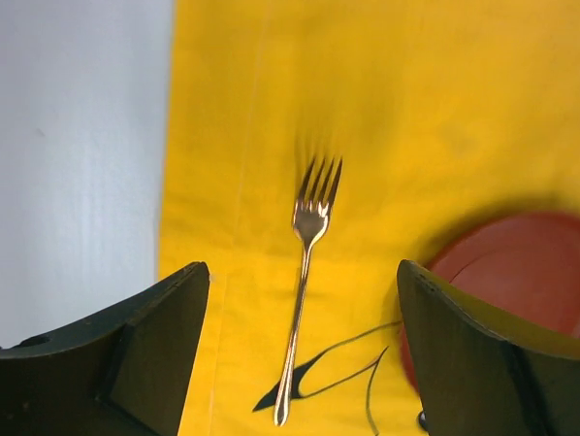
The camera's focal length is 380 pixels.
What's the camera depth reading for the point at (413, 173)?
23.6 centimetres

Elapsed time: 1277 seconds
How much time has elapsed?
1277 seconds have elapsed.

Along the viewing direction, how far away is the point at (349, 112)?
21.9 centimetres

Please tell me the depth of the fork seen at (308, 260) as seen from the camera.
24.7 centimetres

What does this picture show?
A metal fork lies on a yellow cloth with a dark line design, next to a round red object, with two dark gripper fingers at the bottom edge.

how much further back is the point at (290, 352) compared to the point at (160, 396)
16.9 centimetres

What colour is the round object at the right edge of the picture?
It is red.

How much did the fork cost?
I can't tell the fork's price from a photo.

